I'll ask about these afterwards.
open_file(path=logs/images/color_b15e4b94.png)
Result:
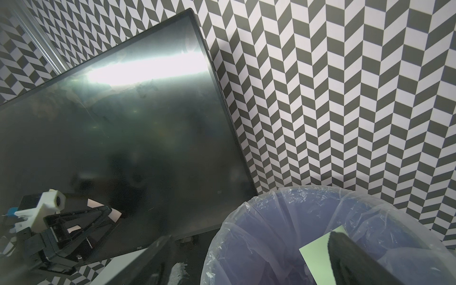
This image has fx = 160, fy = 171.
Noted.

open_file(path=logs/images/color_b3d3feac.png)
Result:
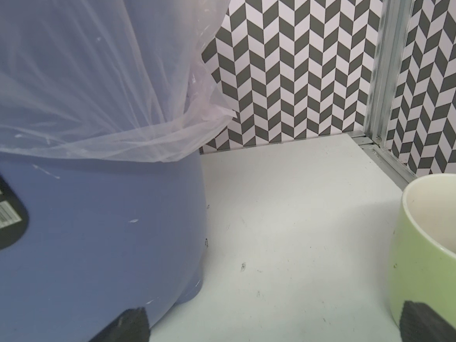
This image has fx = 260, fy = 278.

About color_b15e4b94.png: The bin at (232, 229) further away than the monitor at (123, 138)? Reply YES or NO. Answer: NO.
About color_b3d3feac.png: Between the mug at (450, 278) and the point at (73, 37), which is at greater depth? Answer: The mug at (450, 278).
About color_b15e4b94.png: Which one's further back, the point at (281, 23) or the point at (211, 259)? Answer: The point at (281, 23).
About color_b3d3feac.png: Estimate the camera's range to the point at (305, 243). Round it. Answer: Around 28 cm.
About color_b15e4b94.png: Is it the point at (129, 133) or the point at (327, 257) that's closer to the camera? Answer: The point at (327, 257).
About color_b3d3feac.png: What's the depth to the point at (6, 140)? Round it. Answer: Around 10 cm.
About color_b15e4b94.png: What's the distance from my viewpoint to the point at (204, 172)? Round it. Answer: Around 30 cm.
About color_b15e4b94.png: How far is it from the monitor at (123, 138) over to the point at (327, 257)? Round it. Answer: Around 35 cm.
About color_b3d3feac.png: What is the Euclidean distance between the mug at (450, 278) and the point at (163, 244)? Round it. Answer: Around 17 cm.
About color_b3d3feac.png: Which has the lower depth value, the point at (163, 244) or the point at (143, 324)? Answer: The point at (143, 324).
